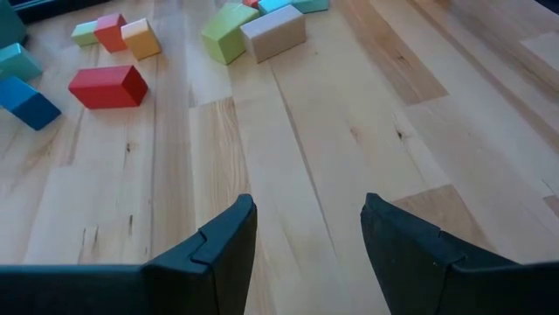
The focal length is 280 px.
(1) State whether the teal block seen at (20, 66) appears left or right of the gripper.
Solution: left
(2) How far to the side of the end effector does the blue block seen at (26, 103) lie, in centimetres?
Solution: 25.8 cm left
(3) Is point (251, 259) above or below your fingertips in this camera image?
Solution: below
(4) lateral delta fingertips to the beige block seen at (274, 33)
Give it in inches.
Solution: 0.7 in left
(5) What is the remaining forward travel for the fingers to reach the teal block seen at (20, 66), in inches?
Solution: 9.9 in
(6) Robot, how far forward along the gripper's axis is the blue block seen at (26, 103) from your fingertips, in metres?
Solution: 0.176 m
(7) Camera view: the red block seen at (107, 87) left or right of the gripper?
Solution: left
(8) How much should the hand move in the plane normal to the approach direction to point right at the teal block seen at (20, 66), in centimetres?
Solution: 32.1 cm left / 4.7 cm up
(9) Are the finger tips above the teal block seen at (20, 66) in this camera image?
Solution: no
